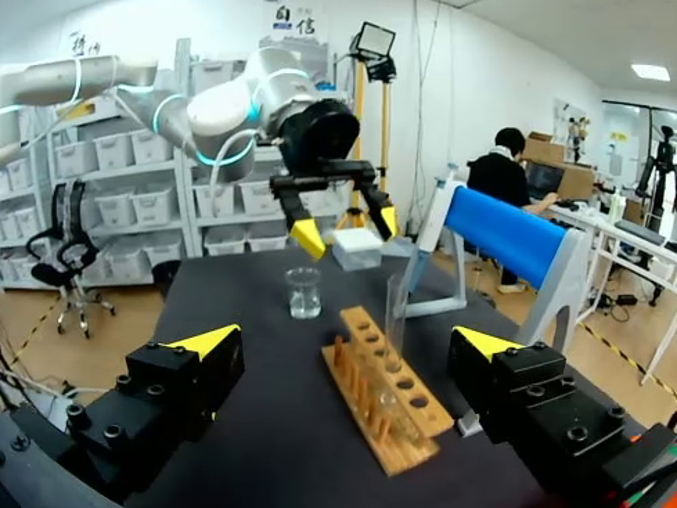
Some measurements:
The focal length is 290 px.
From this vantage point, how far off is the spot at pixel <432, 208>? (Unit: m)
around 0.424 m

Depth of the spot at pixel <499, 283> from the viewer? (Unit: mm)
around 2097 mm

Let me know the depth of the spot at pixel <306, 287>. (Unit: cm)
around 52.1 cm

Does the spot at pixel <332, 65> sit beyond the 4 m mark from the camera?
no

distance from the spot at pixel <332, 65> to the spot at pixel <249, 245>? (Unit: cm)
around 163.7 cm

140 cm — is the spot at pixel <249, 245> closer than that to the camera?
no

